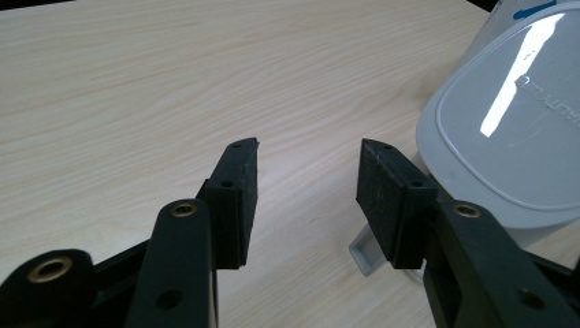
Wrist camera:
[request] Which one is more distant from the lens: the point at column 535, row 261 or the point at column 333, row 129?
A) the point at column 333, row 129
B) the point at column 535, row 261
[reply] A
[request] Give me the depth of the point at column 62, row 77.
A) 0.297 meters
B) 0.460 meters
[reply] A
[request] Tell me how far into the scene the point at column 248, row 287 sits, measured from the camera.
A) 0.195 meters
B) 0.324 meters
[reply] A
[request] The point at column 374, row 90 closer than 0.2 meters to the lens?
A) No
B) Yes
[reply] A
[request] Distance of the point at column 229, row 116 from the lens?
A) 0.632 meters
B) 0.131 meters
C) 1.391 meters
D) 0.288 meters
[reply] D
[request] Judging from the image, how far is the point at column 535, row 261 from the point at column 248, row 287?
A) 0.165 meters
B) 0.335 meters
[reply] A
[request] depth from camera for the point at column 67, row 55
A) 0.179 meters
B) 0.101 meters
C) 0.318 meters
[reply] C
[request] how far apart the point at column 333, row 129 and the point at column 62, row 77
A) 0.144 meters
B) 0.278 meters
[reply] B
